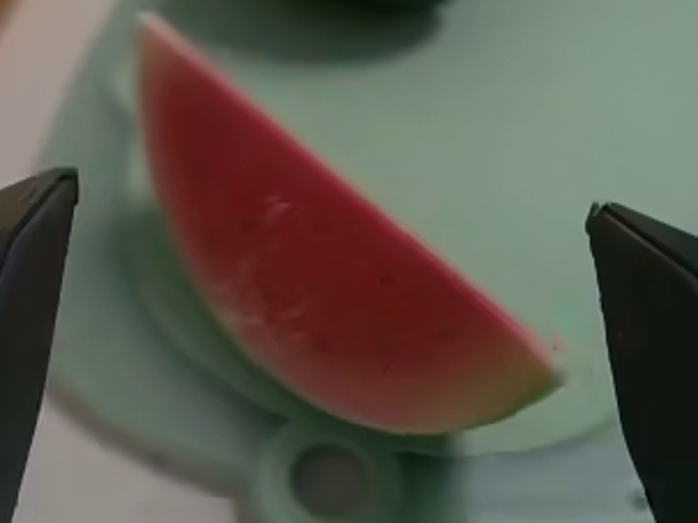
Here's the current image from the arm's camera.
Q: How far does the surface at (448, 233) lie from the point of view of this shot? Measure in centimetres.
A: The depth is 27.9 centimetres.
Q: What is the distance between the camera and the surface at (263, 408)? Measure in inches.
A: 9.7 inches from the camera.
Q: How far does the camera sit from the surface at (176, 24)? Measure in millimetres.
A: The camera is 313 millimetres from the surface at (176, 24).
